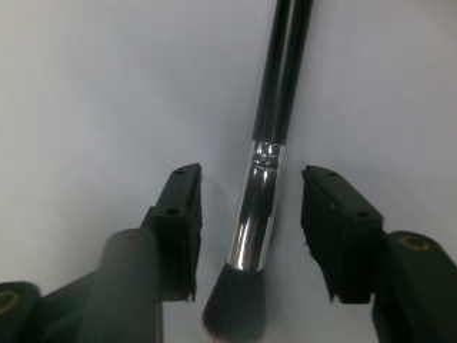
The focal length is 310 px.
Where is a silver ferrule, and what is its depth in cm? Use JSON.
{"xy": [260, 190], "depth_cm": 9.6}
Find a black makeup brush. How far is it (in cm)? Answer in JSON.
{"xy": [234, 310], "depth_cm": 9.1}
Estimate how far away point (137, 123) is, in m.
0.125
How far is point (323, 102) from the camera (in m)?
0.111
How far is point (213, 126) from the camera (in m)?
0.119
